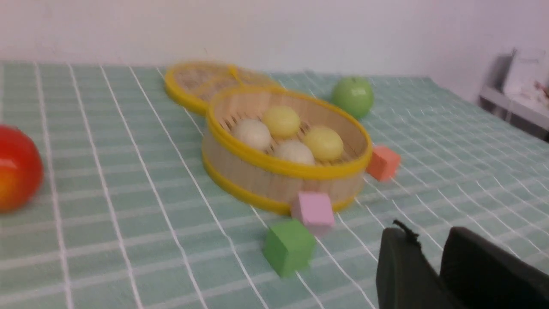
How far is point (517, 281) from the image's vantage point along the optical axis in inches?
3.50

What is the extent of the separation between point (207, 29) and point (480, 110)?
71.5 centimetres

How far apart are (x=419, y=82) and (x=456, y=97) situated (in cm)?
11.0

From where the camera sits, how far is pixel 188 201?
16.83 inches

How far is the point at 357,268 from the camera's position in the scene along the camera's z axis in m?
0.395

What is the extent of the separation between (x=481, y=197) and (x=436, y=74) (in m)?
0.645

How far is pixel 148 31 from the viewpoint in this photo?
27.57 inches

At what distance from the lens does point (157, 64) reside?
73.9 cm

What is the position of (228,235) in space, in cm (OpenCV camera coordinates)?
(-4.9, 7.8, 39.5)

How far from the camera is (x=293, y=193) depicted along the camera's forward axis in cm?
43.0

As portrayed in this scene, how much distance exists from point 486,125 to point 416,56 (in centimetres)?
27.1

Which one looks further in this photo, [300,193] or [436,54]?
[436,54]

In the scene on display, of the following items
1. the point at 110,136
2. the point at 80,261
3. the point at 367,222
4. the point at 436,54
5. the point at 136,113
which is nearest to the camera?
the point at 80,261

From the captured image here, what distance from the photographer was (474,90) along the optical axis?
125.0 centimetres

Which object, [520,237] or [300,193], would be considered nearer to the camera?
[300,193]

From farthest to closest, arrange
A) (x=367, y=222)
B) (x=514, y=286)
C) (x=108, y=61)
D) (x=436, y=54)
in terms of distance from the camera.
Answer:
(x=436, y=54), (x=108, y=61), (x=367, y=222), (x=514, y=286)

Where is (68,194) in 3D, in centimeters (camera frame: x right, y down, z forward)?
(-21.1, 3.6, 39.5)

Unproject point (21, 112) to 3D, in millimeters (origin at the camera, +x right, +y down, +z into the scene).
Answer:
(-329, -61, 502)

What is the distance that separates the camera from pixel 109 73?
67.1cm

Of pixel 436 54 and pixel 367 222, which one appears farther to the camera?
pixel 436 54

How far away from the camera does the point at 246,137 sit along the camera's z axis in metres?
0.468

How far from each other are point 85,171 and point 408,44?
867 millimetres

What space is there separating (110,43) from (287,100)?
0.336 metres
